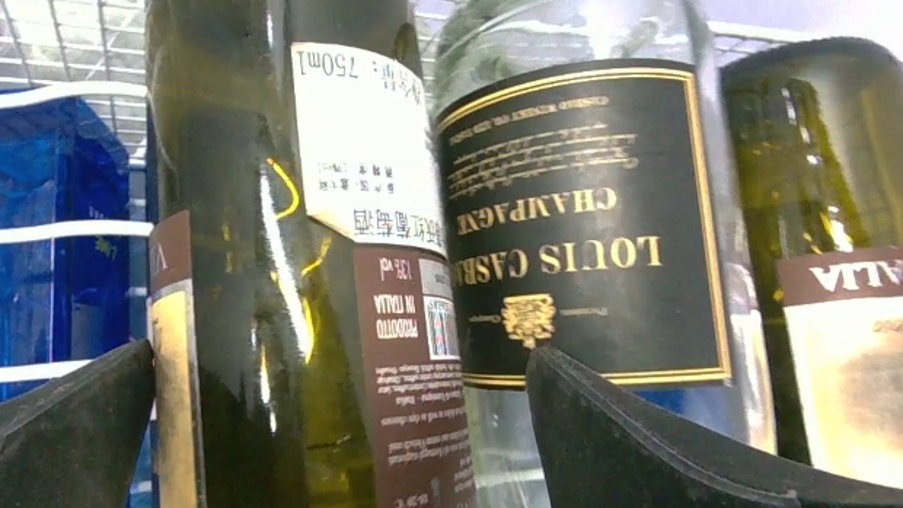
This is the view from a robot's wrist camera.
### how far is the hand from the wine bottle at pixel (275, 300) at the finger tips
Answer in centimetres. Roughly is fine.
Approximately 3 cm

